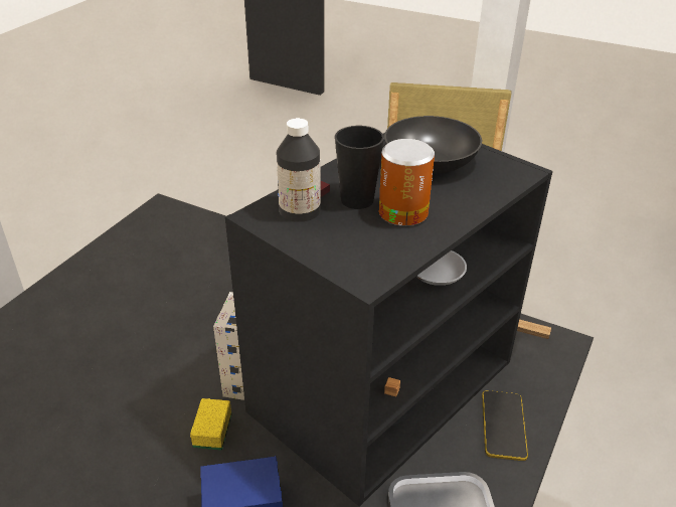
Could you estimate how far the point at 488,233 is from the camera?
127.4 centimetres

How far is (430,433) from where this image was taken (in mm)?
1280

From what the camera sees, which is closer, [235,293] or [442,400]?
[235,293]

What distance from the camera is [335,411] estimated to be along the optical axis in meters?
1.082

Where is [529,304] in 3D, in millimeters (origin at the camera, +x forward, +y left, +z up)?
(2848, -768, -204)

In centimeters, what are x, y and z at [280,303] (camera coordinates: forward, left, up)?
(105.2, 8.7, -7.5)

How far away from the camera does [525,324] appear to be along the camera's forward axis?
1510 mm

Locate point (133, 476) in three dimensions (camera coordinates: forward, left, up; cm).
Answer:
(120.6, 35.8, -39.0)

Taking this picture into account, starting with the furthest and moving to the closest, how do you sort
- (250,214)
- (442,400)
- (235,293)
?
(442,400), (235,293), (250,214)

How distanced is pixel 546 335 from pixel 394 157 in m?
0.695

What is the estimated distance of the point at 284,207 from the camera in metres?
1.038

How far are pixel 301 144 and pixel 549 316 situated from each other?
80.92 inches

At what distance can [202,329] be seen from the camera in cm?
150.3

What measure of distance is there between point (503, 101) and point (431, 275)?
57.54 inches

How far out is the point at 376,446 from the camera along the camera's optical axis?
125.4cm

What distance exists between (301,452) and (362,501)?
0.454 feet

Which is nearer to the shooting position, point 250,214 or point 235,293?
point 250,214

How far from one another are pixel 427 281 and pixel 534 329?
1.539 feet

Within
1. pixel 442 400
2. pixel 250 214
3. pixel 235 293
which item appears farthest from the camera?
pixel 442 400

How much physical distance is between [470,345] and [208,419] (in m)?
0.489

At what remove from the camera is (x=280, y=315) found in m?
1.068

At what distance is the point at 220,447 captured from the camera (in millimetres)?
1247
